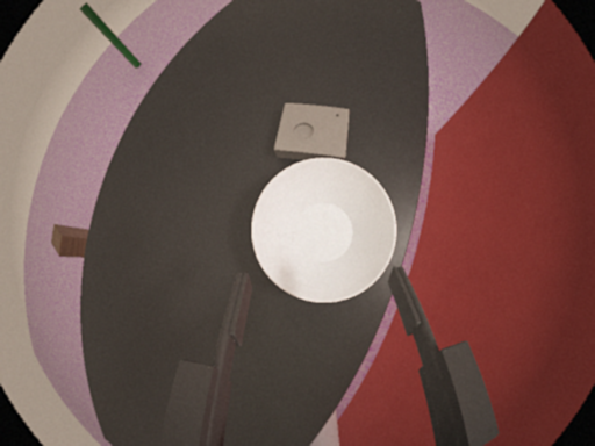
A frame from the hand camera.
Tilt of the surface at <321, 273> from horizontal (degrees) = 52
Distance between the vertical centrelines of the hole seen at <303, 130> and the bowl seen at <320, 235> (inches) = 5
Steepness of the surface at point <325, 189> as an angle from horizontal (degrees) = 52
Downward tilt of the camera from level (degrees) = 81
